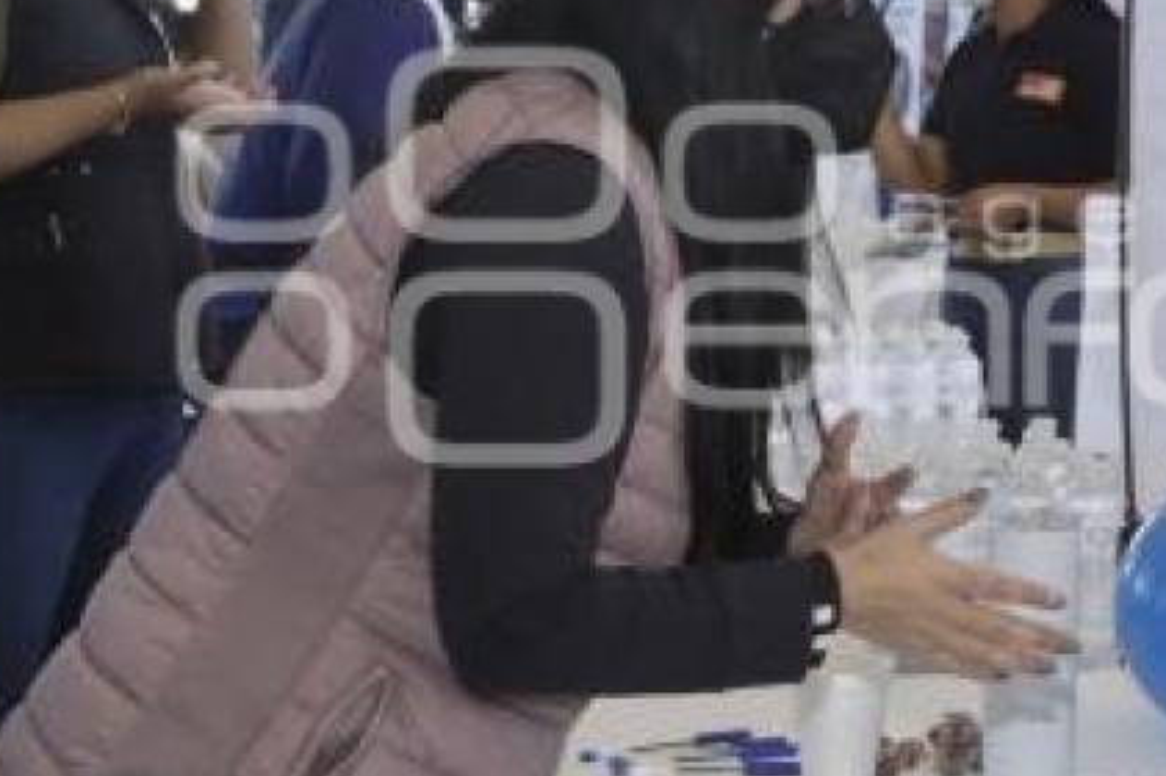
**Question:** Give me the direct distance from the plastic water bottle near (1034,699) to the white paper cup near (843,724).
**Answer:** 132 mm or so.

